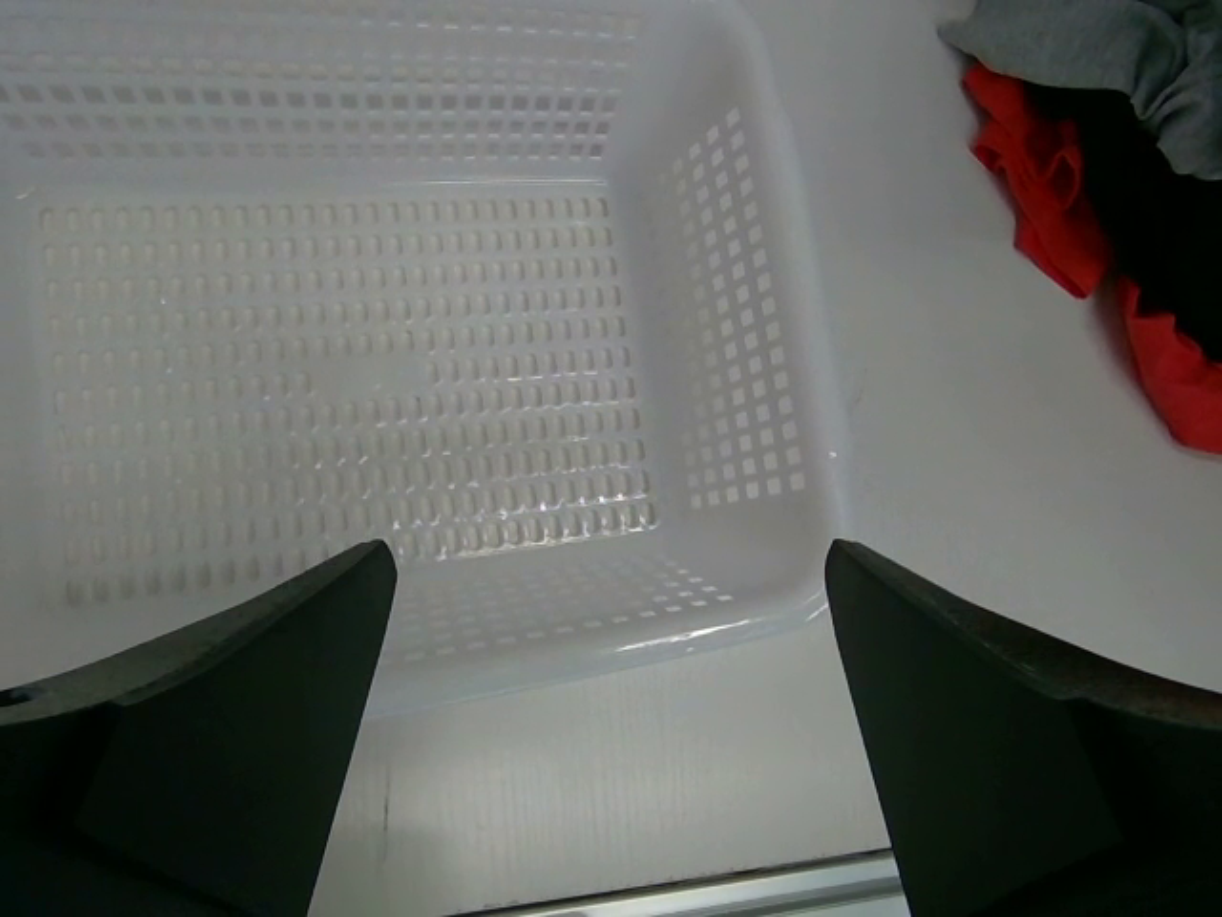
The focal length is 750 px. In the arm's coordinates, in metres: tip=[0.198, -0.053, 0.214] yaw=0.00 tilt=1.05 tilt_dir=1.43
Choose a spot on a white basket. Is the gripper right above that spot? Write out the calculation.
White basket: at (764, 289)
Going straight down, the gripper lands at: (505, 570)
Gap right in the image ≈ 0.094 m
Gap up in the image ≈ 0.112 m
Image right, in the arm's axes = (cos(yaw), sin(yaw)) = (cos(0.00), sin(0.00)) = (1.000, 0.000)
Image up, in the arm's axes = (-sin(yaw), cos(yaw)) = (0.000, 1.000)
Move = gap right * image right + gap up * image up = 0.094 * (1.000, 0.000) + 0.112 * (0.000, 1.000) = (0.094, 0.112) m
Target = tip + move = (0.198, -0.053) + (0.094, 0.112) = (0.292, 0.059) m
Length of the move = sqrt(0.094^2 + 0.112^2) = 0.146 m
Lined up (within 0.02 m)? 0.146 >= 0.02, so no
